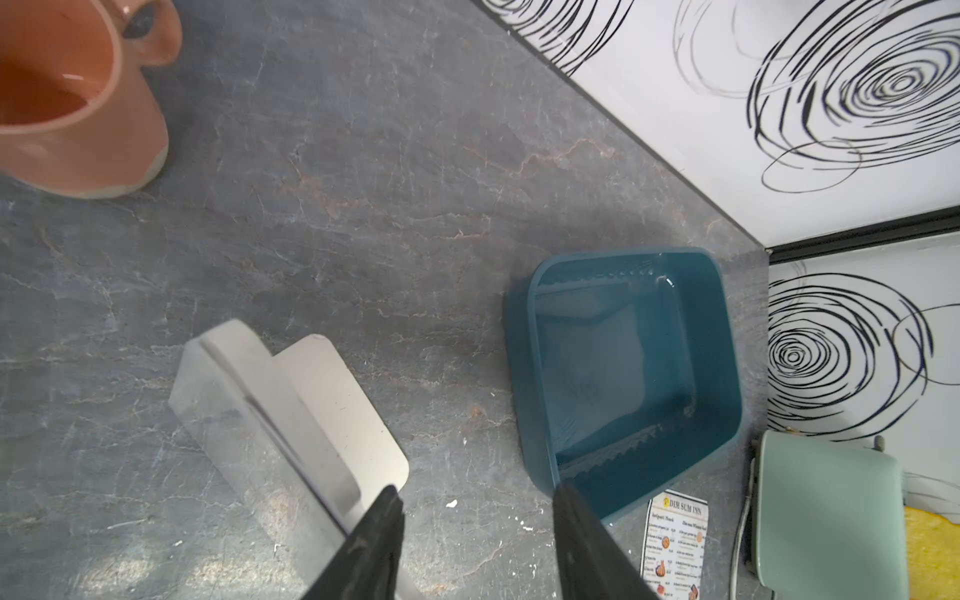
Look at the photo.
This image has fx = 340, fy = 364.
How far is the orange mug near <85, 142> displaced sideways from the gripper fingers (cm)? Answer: 20.0 cm to the left
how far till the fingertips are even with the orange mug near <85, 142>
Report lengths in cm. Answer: about 12.5 cm
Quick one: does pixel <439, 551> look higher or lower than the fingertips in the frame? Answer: lower
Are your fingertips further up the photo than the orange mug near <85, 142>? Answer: no
